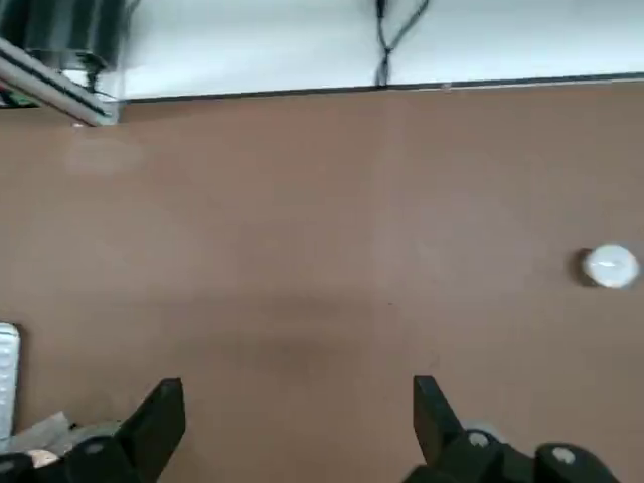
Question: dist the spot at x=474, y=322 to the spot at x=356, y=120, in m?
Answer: approx. 0.325 meters

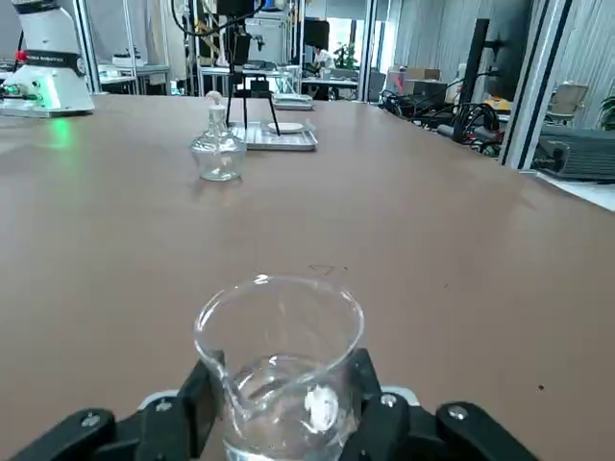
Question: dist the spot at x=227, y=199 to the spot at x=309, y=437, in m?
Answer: approx. 0.347 meters

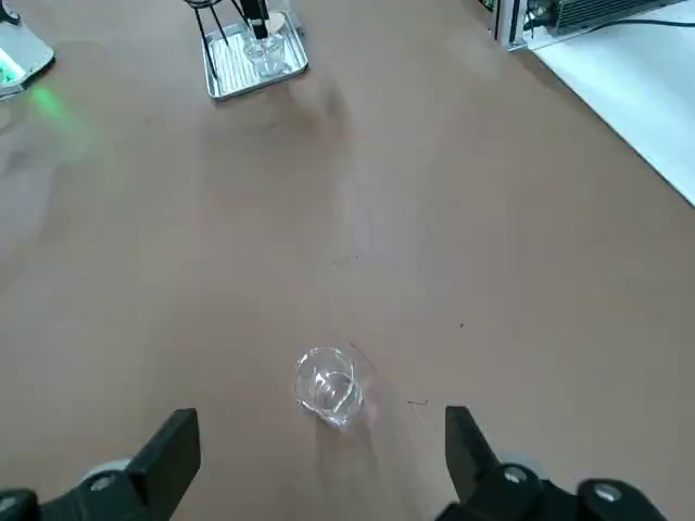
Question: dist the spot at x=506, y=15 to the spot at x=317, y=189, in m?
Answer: approx. 0.429 meters

